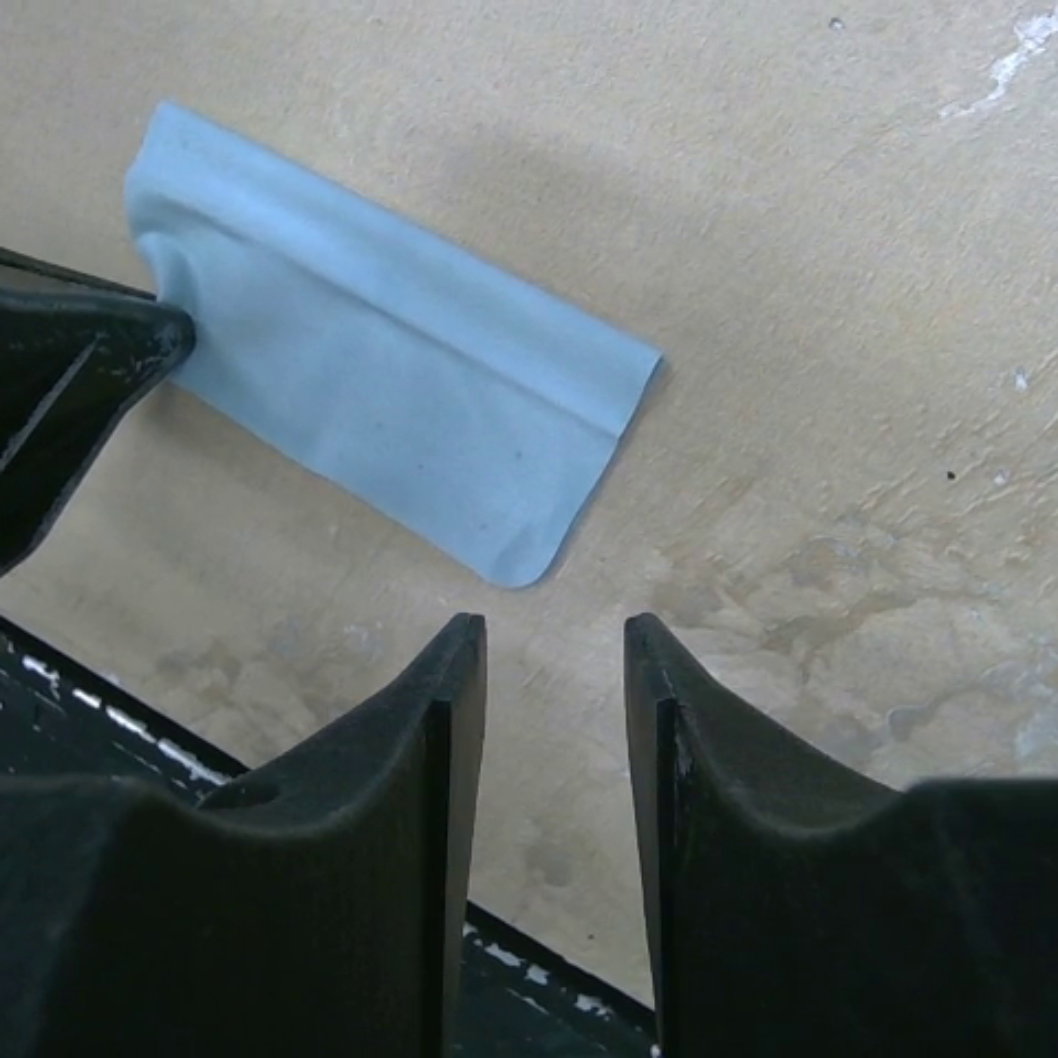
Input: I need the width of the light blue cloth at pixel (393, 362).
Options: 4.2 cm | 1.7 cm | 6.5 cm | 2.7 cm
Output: 6.5 cm
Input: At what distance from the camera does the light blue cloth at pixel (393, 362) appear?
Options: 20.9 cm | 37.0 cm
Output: 20.9 cm
